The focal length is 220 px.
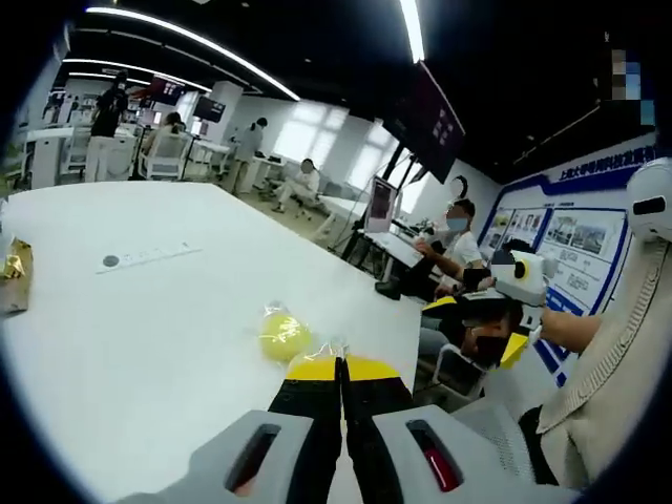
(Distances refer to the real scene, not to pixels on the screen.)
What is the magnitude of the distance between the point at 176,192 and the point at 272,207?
343.3cm

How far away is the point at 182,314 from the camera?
29.0 centimetres

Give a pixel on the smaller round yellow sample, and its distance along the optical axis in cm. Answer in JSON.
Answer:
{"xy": [282, 335], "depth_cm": 32.2}

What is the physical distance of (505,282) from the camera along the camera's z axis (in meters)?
0.24

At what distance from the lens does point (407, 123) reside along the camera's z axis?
2.361 feet

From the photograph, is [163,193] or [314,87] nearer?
[163,193]

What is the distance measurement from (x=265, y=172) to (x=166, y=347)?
15.988 ft

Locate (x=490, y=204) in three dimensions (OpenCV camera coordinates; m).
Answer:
(3.293, -1.049, 3.969)

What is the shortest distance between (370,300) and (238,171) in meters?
3.58

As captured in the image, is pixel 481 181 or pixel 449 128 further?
pixel 481 181

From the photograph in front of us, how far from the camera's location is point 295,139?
505.8cm

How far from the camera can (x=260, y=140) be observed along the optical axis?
3.21 meters

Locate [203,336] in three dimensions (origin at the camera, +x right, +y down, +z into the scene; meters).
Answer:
(-0.212, 0.130, 0.279)

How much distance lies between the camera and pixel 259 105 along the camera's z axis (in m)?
5.07

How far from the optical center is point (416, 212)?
458.3 centimetres

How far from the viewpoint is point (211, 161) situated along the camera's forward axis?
135.57 inches

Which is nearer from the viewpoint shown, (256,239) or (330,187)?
(256,239)

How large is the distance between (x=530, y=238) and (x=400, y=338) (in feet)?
8.45
